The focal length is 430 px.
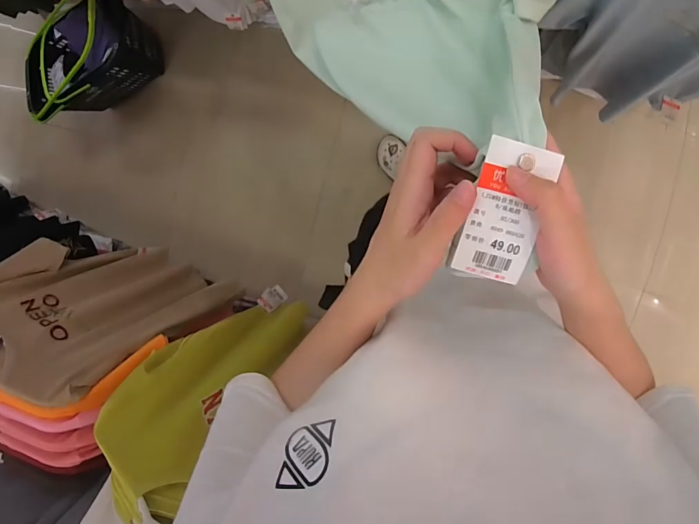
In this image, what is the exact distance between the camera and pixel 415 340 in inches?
12.26

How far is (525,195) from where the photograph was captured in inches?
8.58

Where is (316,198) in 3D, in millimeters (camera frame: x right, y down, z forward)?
(-116, -216, 1443)

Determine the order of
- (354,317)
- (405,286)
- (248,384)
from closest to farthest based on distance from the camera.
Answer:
(405,286), (354,317), (248,384)

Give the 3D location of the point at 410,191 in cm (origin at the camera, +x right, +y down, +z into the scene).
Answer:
(3.8, -4.4, 26.4)

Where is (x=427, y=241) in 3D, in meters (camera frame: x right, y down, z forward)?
(0.047, -0.012, 0.253)

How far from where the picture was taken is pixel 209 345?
0.782 metres

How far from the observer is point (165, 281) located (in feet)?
3.416

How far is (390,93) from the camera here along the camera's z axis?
0.425m

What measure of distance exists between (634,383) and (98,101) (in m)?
1.712

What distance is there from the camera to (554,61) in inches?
29.23

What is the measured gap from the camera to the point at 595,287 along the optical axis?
0.240m

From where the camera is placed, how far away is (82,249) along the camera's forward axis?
1.116 meters

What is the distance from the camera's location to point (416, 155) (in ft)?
0.857

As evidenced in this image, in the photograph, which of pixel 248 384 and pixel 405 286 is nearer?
pixel 405 286

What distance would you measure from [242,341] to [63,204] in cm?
132.4

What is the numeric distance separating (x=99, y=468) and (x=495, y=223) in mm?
765

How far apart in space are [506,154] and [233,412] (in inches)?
10.61

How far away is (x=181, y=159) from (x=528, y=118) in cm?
153.3

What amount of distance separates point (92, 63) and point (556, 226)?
57.06 inches

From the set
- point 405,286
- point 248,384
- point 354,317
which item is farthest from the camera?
point 248,384
